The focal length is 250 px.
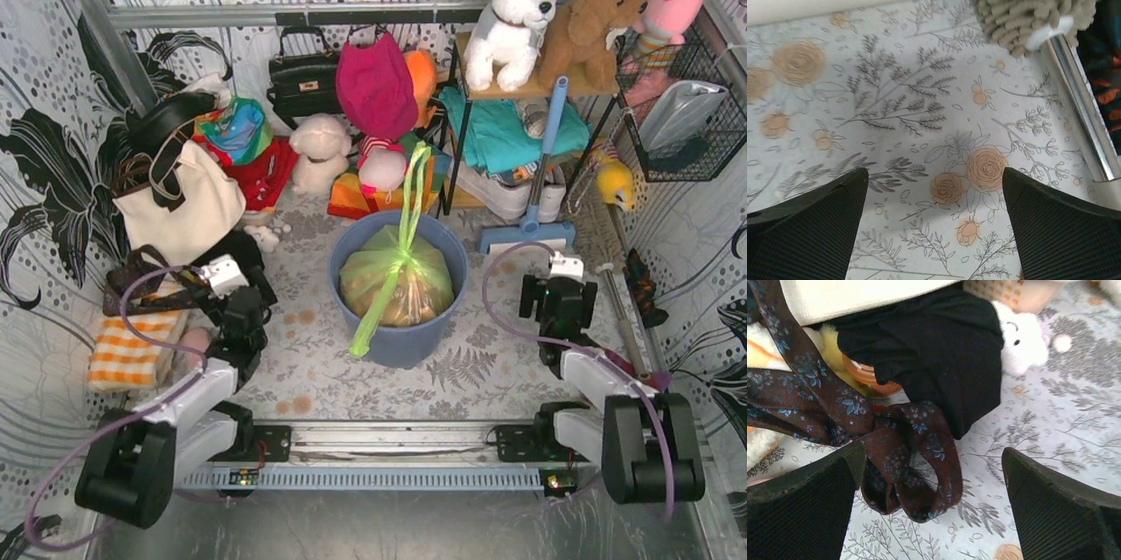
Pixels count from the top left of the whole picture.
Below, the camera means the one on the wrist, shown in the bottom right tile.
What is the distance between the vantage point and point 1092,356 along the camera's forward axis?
0.301 meters

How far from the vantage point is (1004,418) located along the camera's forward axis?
0.901ft

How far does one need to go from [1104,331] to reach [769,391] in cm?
38.6

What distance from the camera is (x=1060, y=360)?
0.303 meters

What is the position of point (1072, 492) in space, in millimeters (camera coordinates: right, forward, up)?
(46, 80, -24)

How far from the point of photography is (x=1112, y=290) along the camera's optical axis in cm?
33.1

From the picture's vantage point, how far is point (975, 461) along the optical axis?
25.4cm

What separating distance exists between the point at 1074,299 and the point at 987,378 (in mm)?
240

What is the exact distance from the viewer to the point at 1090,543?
6.5 cm

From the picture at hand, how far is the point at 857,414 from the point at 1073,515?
165mm

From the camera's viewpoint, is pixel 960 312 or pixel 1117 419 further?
pixel 1117 419

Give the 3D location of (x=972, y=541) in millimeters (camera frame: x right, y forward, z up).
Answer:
(35, 220, -111)

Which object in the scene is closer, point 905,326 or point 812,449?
point 905,326

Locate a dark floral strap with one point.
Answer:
[917, 459]

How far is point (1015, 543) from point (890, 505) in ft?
0.385

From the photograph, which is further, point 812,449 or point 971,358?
point 812,449

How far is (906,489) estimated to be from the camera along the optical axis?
0.214m

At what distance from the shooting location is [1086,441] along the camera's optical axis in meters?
0.253
